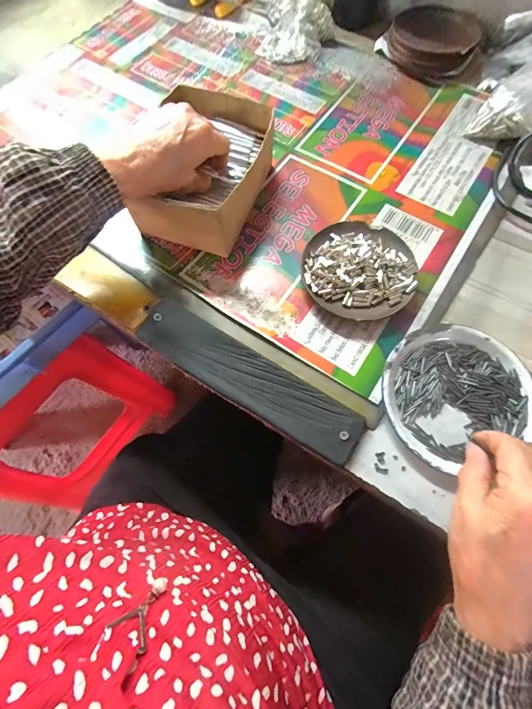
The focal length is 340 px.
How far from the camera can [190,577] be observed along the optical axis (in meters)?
0.291

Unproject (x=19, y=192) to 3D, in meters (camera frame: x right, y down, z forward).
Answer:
(-0.178, -0.117, 0.249)

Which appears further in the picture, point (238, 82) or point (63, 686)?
point (238, 82)

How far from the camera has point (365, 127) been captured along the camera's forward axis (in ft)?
1.451

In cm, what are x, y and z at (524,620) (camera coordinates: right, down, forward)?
(15.5, 16.0, 20.6)

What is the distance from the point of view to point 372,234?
0.365m

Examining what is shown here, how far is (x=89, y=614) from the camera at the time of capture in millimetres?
219

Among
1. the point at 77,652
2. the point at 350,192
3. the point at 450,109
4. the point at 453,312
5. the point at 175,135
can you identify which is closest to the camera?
the point at 77,652

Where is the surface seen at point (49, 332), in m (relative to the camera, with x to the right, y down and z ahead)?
(-0.284, -0.029, 0.453)

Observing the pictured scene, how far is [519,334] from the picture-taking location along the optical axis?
0.340 metres

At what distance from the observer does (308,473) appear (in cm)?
90.7

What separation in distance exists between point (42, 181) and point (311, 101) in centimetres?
37.4

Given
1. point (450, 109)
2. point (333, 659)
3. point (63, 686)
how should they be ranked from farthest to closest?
point (333, 659) → point (450, 109) → point (63, 686)

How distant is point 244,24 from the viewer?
0.523 metres

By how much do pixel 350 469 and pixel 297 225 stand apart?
26.4 centimetres

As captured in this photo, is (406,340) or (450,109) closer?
(406,340)

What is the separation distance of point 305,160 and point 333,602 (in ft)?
2.118

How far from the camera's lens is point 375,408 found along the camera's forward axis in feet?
1.034

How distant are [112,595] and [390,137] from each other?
1.815ft

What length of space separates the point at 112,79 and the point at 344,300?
46.2 cm

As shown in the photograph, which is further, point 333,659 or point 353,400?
point 333,659

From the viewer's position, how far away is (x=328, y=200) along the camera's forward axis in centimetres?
39.9

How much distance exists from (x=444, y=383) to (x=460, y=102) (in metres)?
0.401
